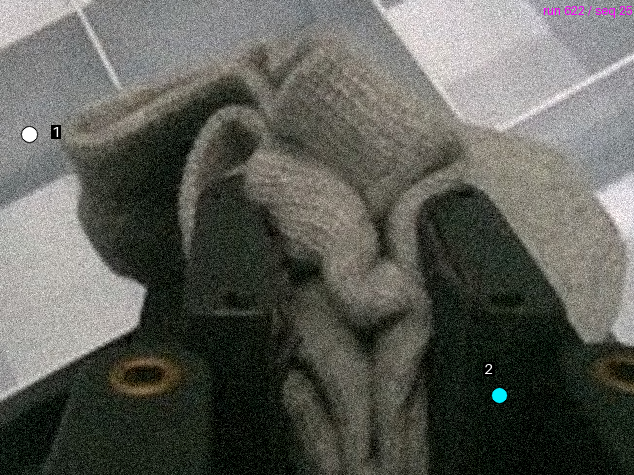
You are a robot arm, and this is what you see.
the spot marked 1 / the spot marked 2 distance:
17.9 centimetres
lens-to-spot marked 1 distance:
22.5 centimetres
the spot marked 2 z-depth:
7.9 centimetres
